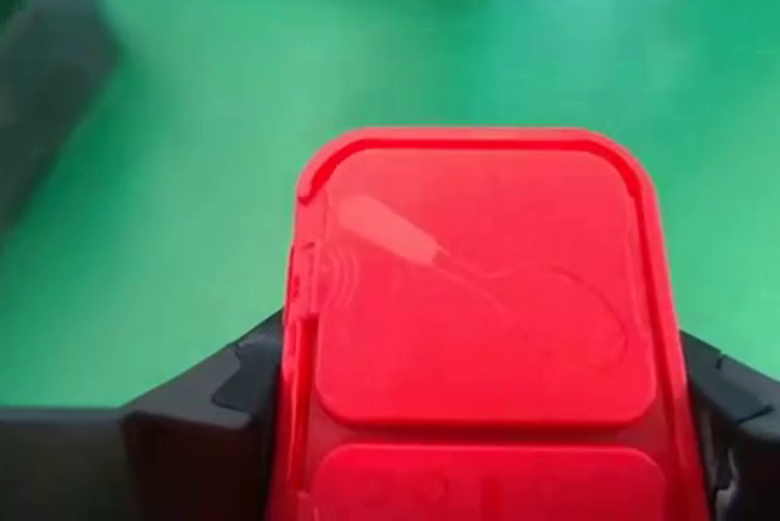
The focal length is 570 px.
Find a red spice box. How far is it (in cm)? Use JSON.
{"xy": [479, 312], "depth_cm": 6.9}
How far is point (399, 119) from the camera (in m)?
0.249
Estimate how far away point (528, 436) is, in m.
0.064
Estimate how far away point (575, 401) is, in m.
0.064
